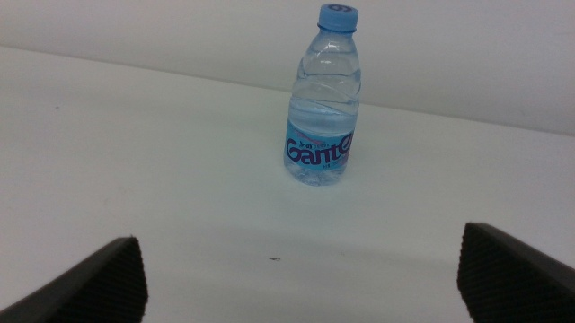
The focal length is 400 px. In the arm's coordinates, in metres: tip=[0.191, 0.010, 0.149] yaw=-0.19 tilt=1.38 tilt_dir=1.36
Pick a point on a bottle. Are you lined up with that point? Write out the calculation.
Bottle: pixel (324, 101)
Going straight down, the gripper lands: below the image
Offset right in the image ≈ 0.031 m
Offset up in the image ≈ 0.235 m
Image right, in the arm's axes = (cos(yaw), sin(yaw)) = (cos(-0.19), sin(-0.19)) = (0.982, -0.189)
Image up, in the arm's axes = (-sin(yaw), cos(yaw)) = (0.189, 0.982)
Move = offset right × image right + offset up × image up = 0.031 × (0.982, -0.189) + 0.235 × (0.189, 0.982) = (0.075, 0.225) m
New position = tip + move = (0.191, 0.010) + (0.075, 0.225) = (0.266, 0.235) m
Length of the move = √(0.075² + 0.225²) = 0.237 m
Lined up (within 0.02 m)? 0.237 ≥ 0.02, so no
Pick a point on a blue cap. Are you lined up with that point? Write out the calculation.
Blue cap: pixel (338, 14)
Going straight down, the gripper lands: below the image
Offset right in the image ≈ 0.028 m
Offset up in the image ≈ 0.231 m
Image right, in the arm's axes = (cos(yaw), sin(yaw)) = (cos(-0.19), sin(-0.19)) = (0.982, -0.189)
Image up, in the arm's axes = (-sin(yaw), cos(yaw)) = (0.189, 0.982)
Move = offset right × image right + offset up × image up = 0.028 × (0.982, -0.189) + 0.231 × (0.189, 0.982) = (0.071, 0.222) m
New position = tip + move = (0.191, 0.010) + (0.071, 0.222) = (0.262, 0.232) m
Length of the move = √(0.071² + 0.222²) = 0.233 m
Lined up (within 0.02 m)? 0.233 ≥ 0.02, so no
